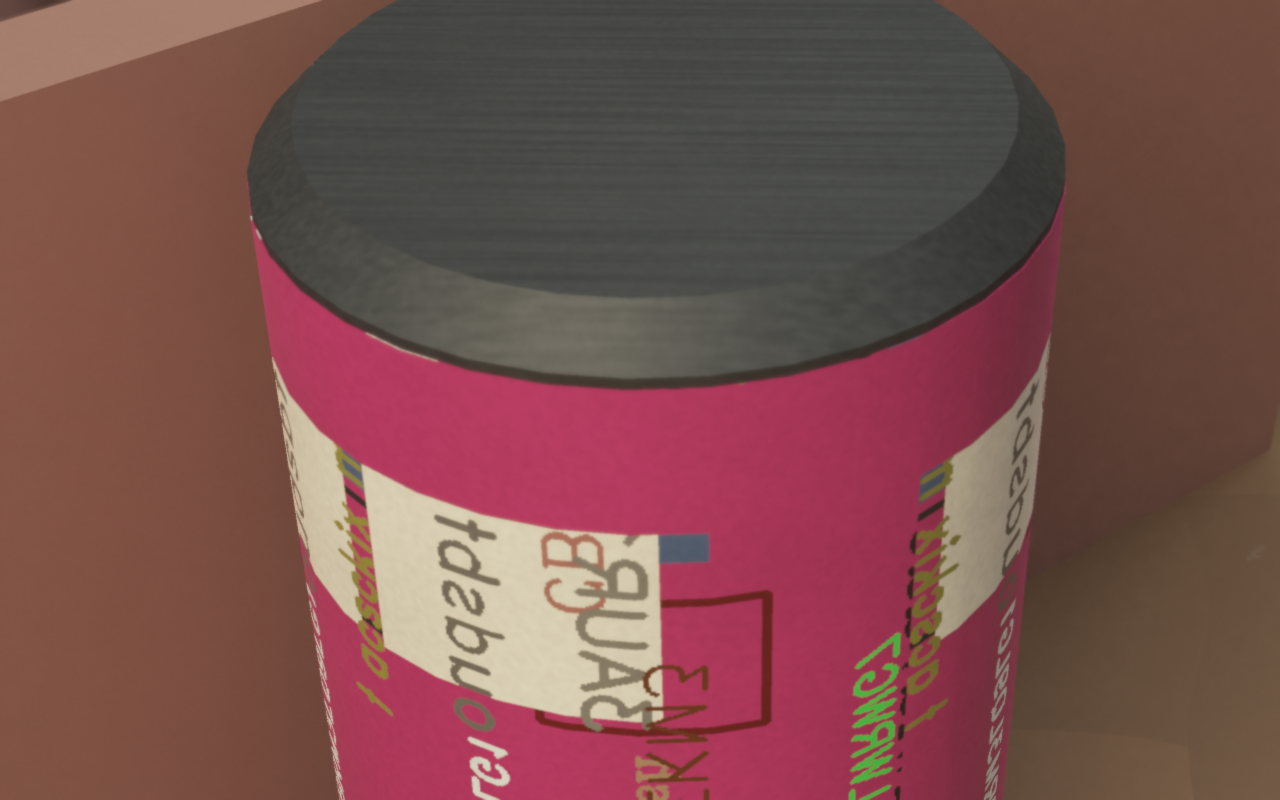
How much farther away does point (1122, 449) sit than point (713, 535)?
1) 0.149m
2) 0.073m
1)
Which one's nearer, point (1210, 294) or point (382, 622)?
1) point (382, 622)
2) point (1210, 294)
1)
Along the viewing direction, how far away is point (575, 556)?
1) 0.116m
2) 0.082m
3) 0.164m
3)
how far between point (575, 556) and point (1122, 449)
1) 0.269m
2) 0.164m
2)
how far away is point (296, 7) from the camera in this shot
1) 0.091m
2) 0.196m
2)
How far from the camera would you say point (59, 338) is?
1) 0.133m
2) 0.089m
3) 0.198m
3)
